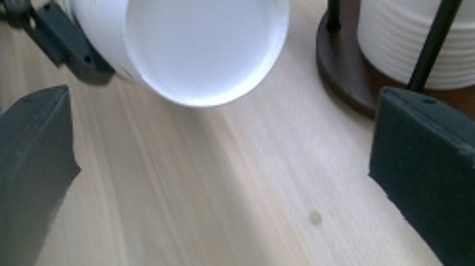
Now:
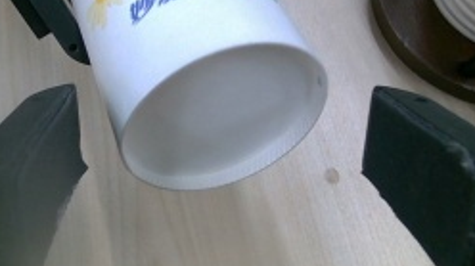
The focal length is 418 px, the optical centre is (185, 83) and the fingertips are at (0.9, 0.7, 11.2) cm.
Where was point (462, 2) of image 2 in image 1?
[384, 53]
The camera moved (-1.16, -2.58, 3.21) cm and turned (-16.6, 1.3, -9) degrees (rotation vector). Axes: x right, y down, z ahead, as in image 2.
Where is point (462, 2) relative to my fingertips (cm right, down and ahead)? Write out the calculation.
Match in image 1: (384, 53)
Lens distortion: small
Without the rotation = (384, 53) rotated by (16.6, -1.3, 9) degrees = (395, -40)
Parallax in x = 395 - 462 = -67 px
Pixels from centre = 395 - 185 = 210 px
Depth = (focal length * move right - pixels from centre * move ahead) / parallax = (418 * (-1.16) - 210 * 3.21) / (-67) = (-484.88 - 674.1) / (-67) = -1158.98 / (-67) = 17.3 cm
Right of the camera = (x - centre x) * depth / focal length = (462 - 185) * 17.3 / 418 = 11.5 cm
Down from the camera = (y - centre y) * depth / focal length = (2 - 83) * 17.3 / 418 = -3.4 cm
Offset = (right, down, depth) - fingertips = (11.5, -3.4, 17.3) - (0.9, 0.7, 11.2) = (10.6, -4.1, 6.1) cm
Between the fingers? no
